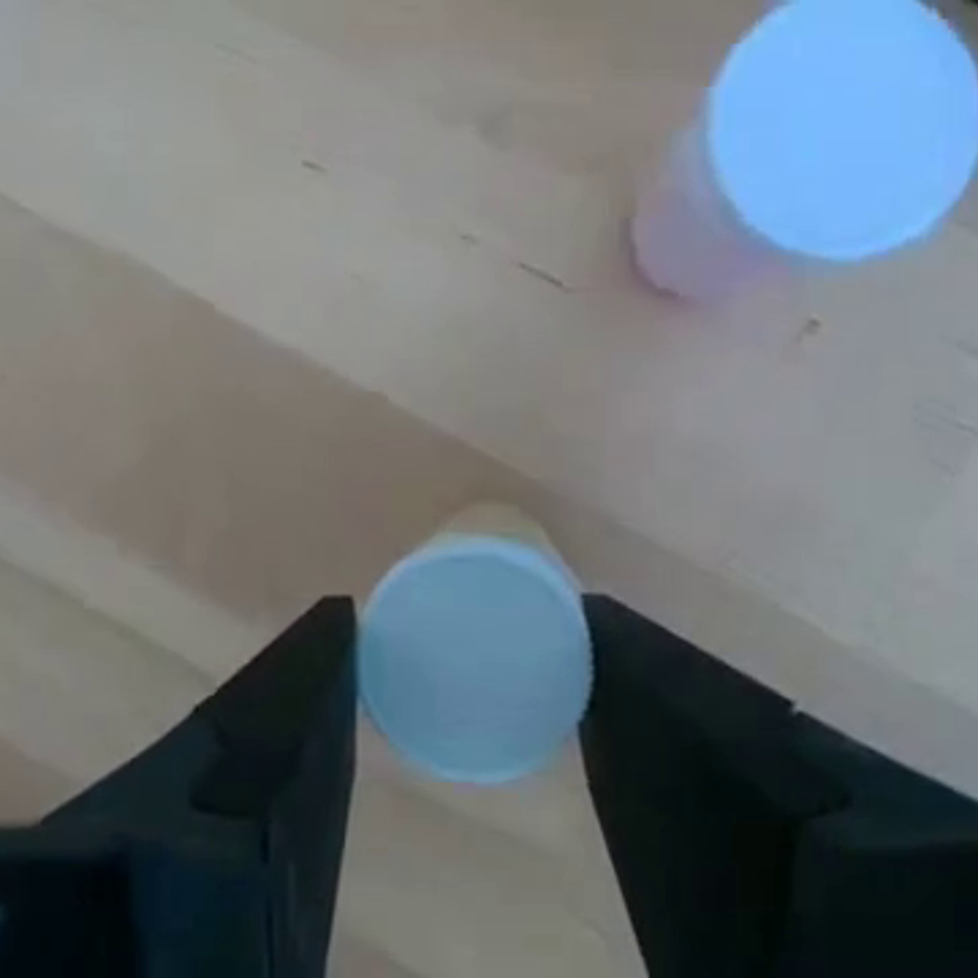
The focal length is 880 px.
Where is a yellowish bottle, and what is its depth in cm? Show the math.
Pixel: (468, 656)
Edges: (380, 732), (578, 579)
Span in pixels = sqrt((578 - 380)^2 + (732 - 579)^2) = 250 px
True span: about 2.8 cm
Depth = focal length * true span / span in pixels = 880 * 2.8 / 250 = 9.9 cm
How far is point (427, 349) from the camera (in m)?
0.153
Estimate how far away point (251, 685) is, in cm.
7.8
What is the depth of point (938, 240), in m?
0.141
